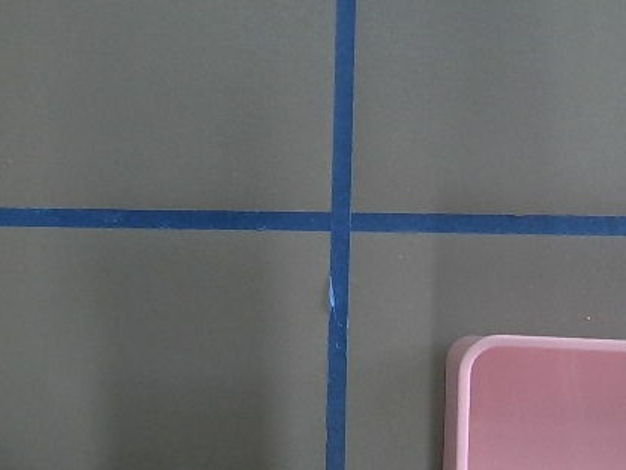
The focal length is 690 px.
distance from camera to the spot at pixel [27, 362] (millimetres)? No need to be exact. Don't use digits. Three hundred sixty-nine millimetres
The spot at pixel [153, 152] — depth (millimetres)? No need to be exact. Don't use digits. Three hundred seventy-one millimetres
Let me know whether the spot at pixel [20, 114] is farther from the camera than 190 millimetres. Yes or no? Yes
